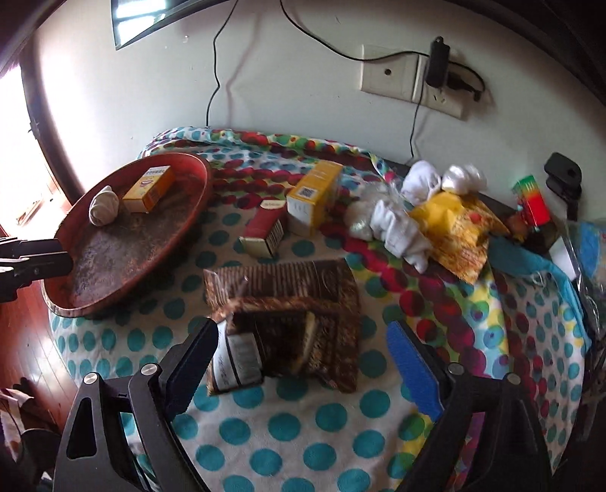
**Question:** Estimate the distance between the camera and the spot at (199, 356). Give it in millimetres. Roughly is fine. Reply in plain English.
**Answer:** About 87 mm.

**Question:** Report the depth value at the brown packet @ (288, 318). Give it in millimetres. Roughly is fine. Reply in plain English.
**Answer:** Maybe 155 mm.

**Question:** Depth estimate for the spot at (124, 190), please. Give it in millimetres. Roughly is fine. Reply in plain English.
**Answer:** Approximately 344 mm.

